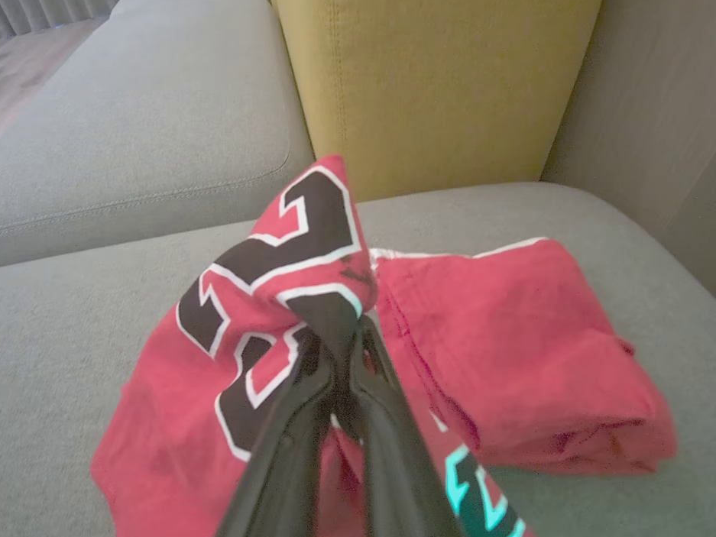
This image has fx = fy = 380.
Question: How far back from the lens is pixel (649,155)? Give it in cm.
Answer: ~38.5 centimeters.

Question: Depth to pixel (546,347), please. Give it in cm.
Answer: ~20.3 centimeters.

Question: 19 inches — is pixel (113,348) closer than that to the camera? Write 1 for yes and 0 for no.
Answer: 1

